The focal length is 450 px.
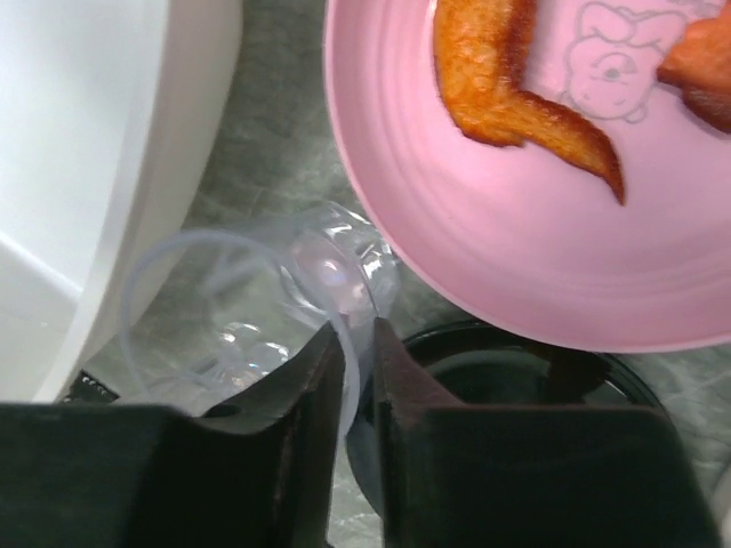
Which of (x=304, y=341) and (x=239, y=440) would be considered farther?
(x=304, y=341)

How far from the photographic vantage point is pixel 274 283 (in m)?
0.227

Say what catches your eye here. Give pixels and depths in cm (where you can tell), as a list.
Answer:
- pink plate [514, 228]: 18.2 cm
- white tub [103, 137]: 23.4 cm
- clear cup [326, 274]
- kitchen counter [263, 137]: 20.8 cm
- black plate [514, 377]: 20.0 cm

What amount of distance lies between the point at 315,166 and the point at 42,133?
0.165m

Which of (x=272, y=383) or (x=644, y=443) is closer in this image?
(x=644, y=443)

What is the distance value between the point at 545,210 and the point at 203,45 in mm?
138

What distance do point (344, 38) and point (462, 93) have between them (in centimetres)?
4.6

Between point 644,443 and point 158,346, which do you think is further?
point 158,346

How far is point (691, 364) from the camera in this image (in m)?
0.184

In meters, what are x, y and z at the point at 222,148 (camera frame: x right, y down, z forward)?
(-0.073, -0.059, 0.216)

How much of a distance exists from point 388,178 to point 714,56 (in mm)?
109

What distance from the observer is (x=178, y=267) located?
24.7 centimetres

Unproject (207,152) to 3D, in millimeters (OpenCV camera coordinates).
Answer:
(-75, -54, 201)

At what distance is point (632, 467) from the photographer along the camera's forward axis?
0.031 m

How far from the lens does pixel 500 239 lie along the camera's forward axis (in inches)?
7.23

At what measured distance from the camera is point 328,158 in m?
0.201

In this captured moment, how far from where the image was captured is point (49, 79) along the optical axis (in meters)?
0.233

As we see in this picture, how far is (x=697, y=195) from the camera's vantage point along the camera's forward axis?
159mm
